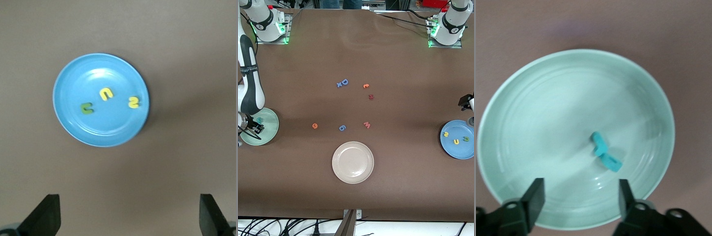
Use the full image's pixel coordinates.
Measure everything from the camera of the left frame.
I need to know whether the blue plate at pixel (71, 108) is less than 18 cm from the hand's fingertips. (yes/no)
No

